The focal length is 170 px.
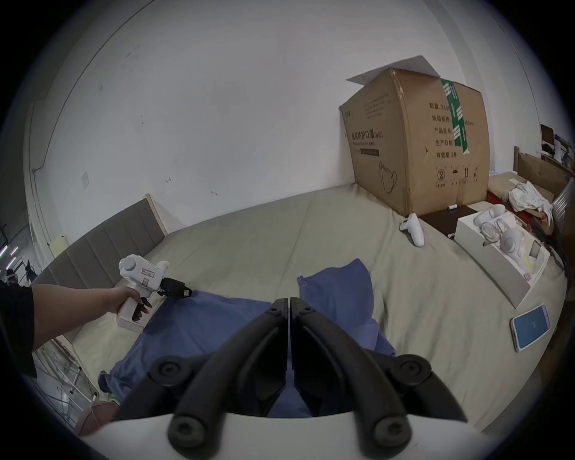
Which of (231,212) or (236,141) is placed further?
(231,212)

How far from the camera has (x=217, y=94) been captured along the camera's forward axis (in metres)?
0.785

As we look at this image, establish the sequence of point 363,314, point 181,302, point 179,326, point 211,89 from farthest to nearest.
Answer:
point 211,89 > point 181,302 > point 179,326 > point 363,314

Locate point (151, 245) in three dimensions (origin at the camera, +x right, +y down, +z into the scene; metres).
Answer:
(-1.007, 0.113, 1.000)

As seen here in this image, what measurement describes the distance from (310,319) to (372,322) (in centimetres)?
21.7

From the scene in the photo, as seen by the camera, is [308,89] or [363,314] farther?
[308,89]

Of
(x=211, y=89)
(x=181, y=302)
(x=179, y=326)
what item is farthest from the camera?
(x=211, y=89)

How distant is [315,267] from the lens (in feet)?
1.339

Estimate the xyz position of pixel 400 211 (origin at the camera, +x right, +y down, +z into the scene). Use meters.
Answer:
(0.407, -0.069, 0.526)

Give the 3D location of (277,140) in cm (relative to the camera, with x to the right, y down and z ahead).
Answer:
(-5.8, -53.7, 92.8)

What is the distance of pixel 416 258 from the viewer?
0.322m

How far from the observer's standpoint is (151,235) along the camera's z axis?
1.022 meters

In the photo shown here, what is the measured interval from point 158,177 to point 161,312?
110.1 cm

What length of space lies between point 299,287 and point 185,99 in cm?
129.9

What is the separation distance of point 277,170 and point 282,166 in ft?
0.127

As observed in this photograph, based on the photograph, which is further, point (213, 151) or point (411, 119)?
point (213, 151)

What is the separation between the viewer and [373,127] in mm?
539

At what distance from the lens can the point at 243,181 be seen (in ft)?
3.409

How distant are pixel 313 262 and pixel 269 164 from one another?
766mm

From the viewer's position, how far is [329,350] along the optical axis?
5.7 centimetres

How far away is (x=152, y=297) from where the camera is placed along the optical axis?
44.3 centimetres

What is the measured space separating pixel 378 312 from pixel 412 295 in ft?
0.261

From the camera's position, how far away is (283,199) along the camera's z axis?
104.6cm
